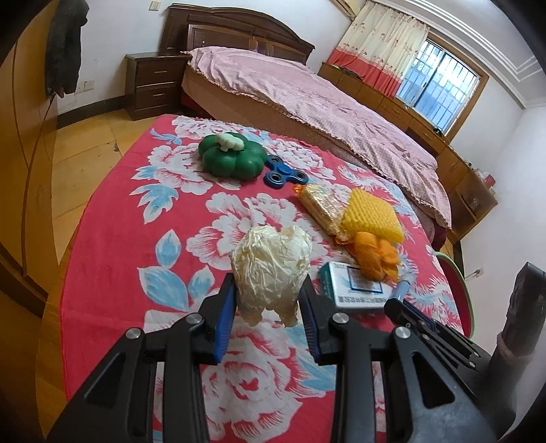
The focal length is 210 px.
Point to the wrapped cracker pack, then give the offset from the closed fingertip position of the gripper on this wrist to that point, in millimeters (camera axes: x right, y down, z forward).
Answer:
(322, 206), offset (64, -58, 120)

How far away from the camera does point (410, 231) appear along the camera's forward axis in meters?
0.344

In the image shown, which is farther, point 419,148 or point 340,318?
point 419,148

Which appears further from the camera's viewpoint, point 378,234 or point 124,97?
point 124,97

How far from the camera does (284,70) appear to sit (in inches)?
59.47

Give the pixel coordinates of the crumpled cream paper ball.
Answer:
[271,269]

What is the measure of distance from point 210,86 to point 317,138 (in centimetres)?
80.6

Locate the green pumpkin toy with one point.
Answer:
(232, 158)

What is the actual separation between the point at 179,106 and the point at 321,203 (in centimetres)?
167.9

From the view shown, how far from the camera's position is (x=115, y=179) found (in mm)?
193

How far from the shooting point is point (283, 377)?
132mm

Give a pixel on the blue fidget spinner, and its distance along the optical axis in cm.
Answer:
[283,173], 29.0 cm

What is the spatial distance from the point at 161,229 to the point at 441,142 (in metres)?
3.281

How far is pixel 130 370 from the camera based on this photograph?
0.043 m

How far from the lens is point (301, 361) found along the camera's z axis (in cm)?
14.5

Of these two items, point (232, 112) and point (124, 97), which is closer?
point (232, 112)

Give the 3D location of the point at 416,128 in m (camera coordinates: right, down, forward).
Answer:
(2.049, -1.365, 2.189)

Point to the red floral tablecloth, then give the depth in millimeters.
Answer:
(136, 238), 163 millimeters

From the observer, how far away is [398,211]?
0.376 meters

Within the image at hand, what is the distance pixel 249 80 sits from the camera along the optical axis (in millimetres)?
988

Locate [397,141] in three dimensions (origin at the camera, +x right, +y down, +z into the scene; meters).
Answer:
(0.919, -0.613, 1.238)

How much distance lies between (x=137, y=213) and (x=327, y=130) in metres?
0.854
